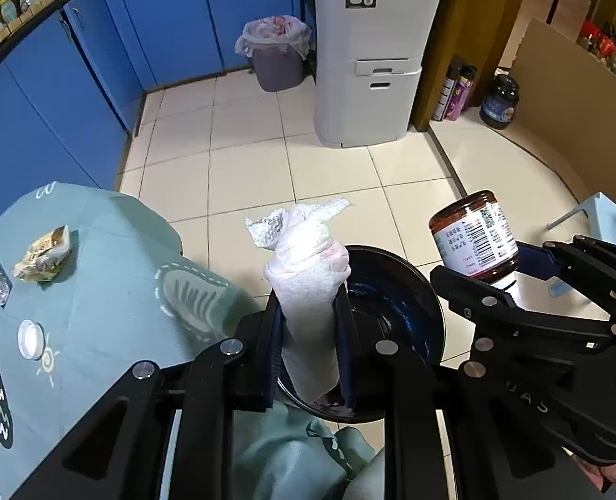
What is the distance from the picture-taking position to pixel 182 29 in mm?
925

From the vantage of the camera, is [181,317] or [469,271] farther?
[181,317]

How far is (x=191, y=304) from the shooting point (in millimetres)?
270

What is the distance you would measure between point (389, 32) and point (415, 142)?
0.501 m

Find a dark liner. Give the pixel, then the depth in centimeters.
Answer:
(407, 299), 40.3 centimeters

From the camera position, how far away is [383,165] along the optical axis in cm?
97.3

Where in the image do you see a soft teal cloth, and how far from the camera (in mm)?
(88, 280), 201 mm

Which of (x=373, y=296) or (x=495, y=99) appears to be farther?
(x=495, y=99)

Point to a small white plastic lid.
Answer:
[30, 339]

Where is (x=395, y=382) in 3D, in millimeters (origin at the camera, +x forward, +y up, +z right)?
(66, -34, 22)

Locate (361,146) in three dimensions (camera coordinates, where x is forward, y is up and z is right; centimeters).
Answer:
(101.2, 38.2, 20.2)

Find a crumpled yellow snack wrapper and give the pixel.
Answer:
(42, 255)

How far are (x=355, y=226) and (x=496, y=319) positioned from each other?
79.8cm

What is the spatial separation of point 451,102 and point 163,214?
117.1 centimetres

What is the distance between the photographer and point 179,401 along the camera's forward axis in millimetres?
67

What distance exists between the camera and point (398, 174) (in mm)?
957

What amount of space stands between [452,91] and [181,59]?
1.237 m

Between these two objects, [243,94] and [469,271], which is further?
[243,94]

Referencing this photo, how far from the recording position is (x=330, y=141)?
999 millimetres

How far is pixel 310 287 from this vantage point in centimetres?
10.1

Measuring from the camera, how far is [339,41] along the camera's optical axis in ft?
2.026
